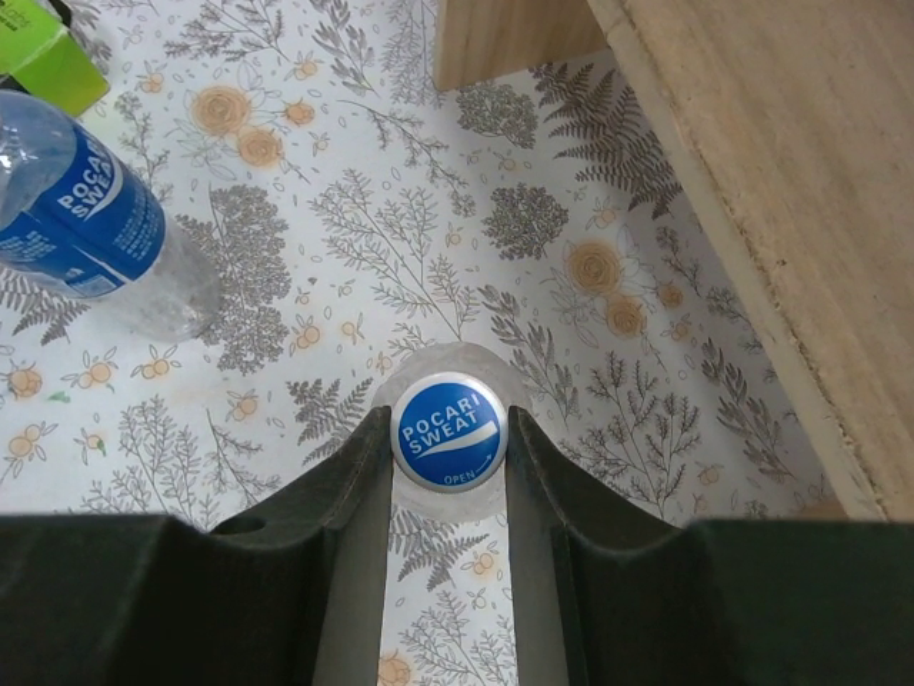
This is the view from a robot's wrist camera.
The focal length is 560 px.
1. What is the remaining forward travel for the fingers to reach the blue label seen at (90,236)? (Unit: millimeters) Say it as you would aloud.
One hundred two millimetres.
2. Looking at this photo, what's the depth of the blue-topped white cap? (Unit: millimeters) Say it as you would aloud.
One hundred thirty-one millimetres.
